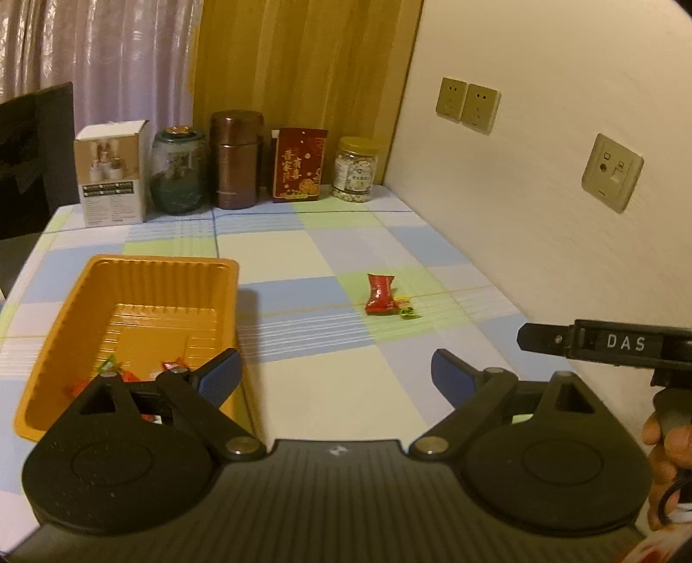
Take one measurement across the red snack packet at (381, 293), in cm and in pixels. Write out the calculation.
Actual span ~ 5.6 cm
Opposite edges: (381, 275), (381, 313)
Apparent span = 313 - 275 = 38 px
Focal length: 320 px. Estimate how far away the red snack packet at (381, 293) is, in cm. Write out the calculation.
Distance from the camera = focal length * actual span / apparent span = 320 * 5.6 / 38 = 47.2 cm
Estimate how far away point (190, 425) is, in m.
0.07
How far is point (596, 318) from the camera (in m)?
0.36
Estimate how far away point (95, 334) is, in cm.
31.0
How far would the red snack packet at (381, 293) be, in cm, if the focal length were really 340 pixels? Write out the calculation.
Distance from the camera = focal length * actual span / apparent span = 340 * 5.6 / 38 = 50.1 cm
